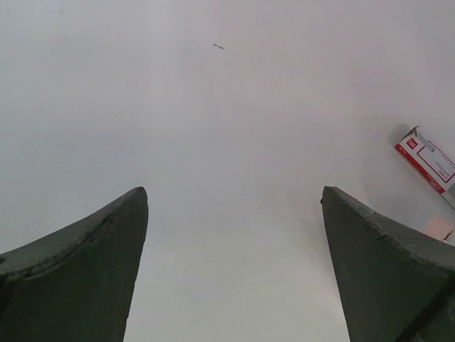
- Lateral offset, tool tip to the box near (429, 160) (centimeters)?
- Right 20.1 centimeters
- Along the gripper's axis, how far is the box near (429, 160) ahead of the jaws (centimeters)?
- About 14.4 centimeters
